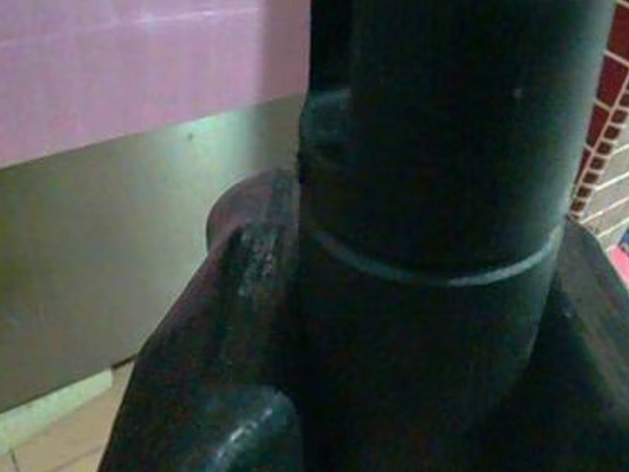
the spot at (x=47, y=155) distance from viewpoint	69.1 centimeters.
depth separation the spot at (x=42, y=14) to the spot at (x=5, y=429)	33.3 centimeters.
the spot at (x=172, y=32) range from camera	68.4 centimeters.
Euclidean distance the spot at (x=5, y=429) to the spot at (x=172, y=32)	57.7 centimeters.
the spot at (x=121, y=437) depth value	6.0 centimeters.
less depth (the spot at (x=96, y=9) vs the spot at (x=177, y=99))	The spot at (x=96, y=9).
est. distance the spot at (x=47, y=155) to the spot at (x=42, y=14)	15.3 centimeters.
